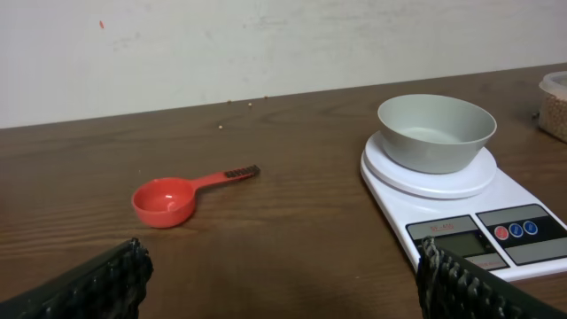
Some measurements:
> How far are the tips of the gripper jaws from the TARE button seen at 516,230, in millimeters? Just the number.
273
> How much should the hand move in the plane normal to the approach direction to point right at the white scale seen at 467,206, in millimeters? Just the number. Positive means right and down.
[181, 95]
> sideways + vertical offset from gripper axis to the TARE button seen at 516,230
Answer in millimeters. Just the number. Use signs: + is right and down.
[213, 102]
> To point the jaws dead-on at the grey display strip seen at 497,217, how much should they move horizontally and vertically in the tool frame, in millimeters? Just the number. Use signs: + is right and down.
[204, 98]
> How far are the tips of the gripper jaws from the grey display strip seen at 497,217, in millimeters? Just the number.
272
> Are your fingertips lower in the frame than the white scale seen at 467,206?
yes
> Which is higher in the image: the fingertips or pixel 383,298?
the fingertips
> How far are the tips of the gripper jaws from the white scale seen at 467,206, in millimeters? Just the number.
262
